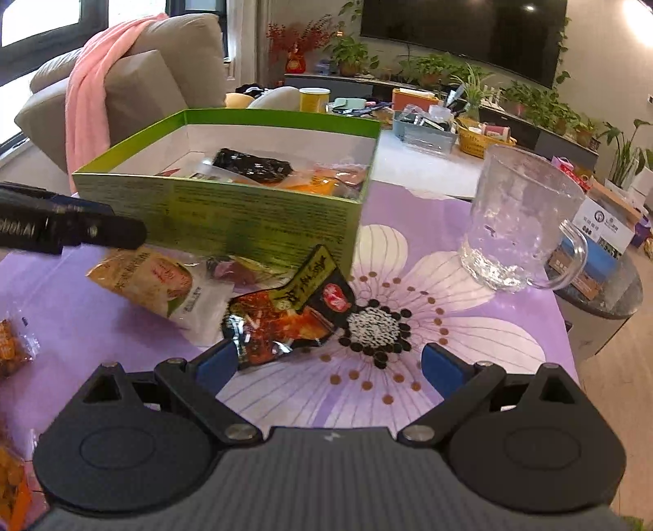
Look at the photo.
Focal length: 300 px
estimated depth of the spot at <175, 371> (millimeters) ... 77
estimated depth of the spot at <244, 261> (millimeters) ... 197
estimated depth of the spot at <421, 182> (millimeters) ... 592
estimated depth of the spot at <241, 396> (millimeters) ... 152
